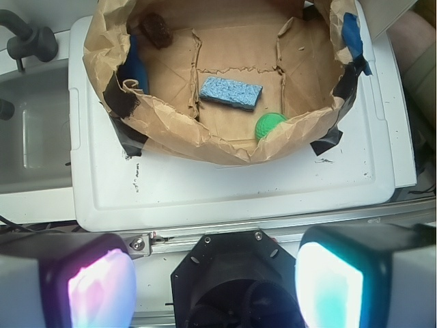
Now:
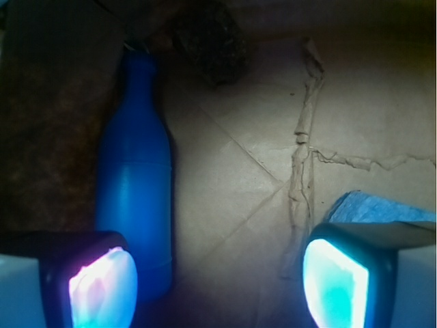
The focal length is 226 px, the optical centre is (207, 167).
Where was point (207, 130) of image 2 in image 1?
[158, 65]
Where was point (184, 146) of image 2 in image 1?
[149, 72]
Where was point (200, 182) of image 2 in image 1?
[157, 85]
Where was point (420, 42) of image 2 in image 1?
[237, 25]
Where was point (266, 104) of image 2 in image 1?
[180, 54]
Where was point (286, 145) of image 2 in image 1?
[188, 67]
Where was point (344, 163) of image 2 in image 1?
[208, 72]
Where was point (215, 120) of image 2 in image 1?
[161, 61]
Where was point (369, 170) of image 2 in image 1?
[216, 74]
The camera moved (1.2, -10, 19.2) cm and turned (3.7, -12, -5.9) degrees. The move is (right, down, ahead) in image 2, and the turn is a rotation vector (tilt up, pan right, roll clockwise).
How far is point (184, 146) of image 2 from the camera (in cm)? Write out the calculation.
In image 1: (149, 72)
Lens distortion: small
Without the rotation = (149, 72) rotated by (-3.7, 12, 5.9) degrees = (207, 88)
Shift in y = 88 − 146 = -58 px
Pixels from centre = 88 − 167 = -79 px
Depth = (focal length × move down − pixels from centre × move ahead) / shift = (226 × (-10) − (-79) × 19.2) / (-58) = (-2260 − (-1516.8)) / (-58) = -743.2 / (-58) = 12.8 cm
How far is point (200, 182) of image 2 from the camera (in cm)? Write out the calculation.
In image 1: (157, 85)
Lens distortion: small
Without the rotation = (157, 85) rotated by (-3.7, 12, 5.9) degrees = (213, 101)
Shift in y = 101 − 182 = -81 px
Pixels from centre = 101 − 167 = -66 px
Depth = (focal length × move down − pixels from centre × move ahead) / shift = (226 × (-10) − (-66) × 19.2) / (-81) = (-2260 − (-1267.2)) / (-81) = -992.8 / (-81) = 12.3 cm
